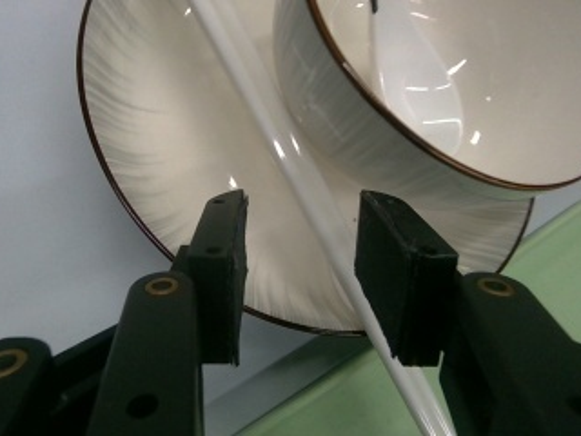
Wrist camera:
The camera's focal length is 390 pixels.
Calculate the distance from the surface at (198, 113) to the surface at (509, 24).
125 millimeters
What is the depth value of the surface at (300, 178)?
155 millimeters
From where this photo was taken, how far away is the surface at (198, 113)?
152 millimeters
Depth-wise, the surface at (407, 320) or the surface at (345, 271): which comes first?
the surface at (407, 320)
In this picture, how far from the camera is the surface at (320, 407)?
141 millimeters
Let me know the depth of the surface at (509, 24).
157 millimeters
